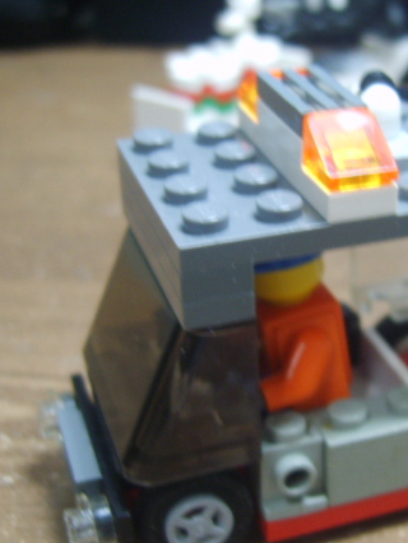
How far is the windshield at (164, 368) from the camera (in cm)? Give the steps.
Edge pixels: (130, 230), (130, 483)
True span ≈ 3.1 cm
Span in pixels = 483 − 230 = 253 px
Focal length ≈ 980 px
Depth = focal length × true span / span in pixels = 980 × 3.1 / 253 = 12.0 cm
